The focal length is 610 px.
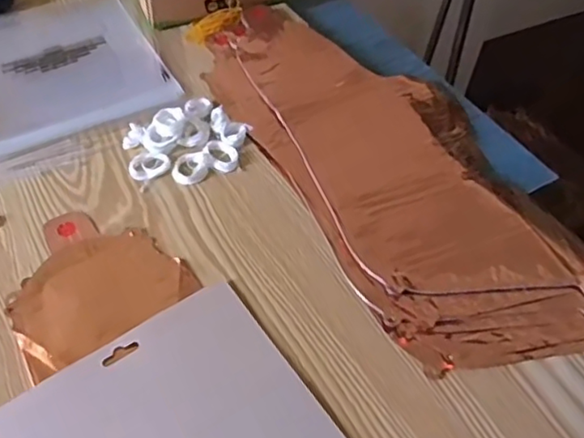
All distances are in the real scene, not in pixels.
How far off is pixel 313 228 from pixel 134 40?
32.1cm

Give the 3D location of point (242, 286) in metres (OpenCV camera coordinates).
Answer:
(-0.041, 0.053, 0.489)

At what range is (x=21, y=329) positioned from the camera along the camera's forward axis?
450 millimetres

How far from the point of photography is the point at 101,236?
0.507 metres

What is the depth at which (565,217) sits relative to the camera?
892 millimetres

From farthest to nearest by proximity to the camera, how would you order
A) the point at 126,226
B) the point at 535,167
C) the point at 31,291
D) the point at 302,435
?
the point at 535,167 > the point at 126,226 > the point at 31,291 > the point at 302,435

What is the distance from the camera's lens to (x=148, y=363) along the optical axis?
0.441m

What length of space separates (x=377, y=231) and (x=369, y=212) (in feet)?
0.061

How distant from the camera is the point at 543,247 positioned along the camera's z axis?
540 millimetres

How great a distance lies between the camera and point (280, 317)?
0.475m

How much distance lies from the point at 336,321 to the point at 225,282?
0.092m

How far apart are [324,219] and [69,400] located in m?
0.248

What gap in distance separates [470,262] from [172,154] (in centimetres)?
28.1

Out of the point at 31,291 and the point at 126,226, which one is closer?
the point at 31,291

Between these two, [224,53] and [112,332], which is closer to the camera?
[112,332]

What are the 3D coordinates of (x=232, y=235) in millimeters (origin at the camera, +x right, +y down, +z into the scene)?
(-53, 13, 520)

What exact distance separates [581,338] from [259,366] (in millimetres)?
242

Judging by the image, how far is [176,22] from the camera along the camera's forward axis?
2.216 feet

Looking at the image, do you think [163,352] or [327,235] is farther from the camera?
[327,235]

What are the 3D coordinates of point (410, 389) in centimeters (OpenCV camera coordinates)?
(8.2, 11.9, 44.8)

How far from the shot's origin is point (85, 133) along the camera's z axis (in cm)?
58.3

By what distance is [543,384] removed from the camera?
45.8 cm

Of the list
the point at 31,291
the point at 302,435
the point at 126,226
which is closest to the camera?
the point at 302,435
